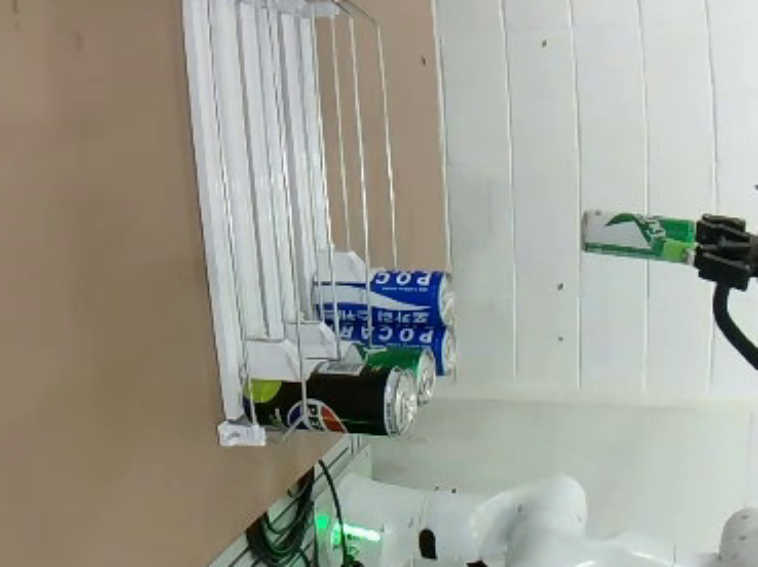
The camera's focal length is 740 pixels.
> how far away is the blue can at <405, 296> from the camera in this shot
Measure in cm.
Estimated at 70.1 centimetres.
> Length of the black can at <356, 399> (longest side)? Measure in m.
Approximately 0.135 metres.
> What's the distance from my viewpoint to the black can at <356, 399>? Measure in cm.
It's roughly 56.4 centimetres from the lens.
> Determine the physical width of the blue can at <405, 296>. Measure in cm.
I'd say 5.3 centimetres.
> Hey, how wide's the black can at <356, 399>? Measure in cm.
I'd estimate 5.1 centimetres.
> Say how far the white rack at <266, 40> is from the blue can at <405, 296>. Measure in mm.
The distance is about 272 millimetres.
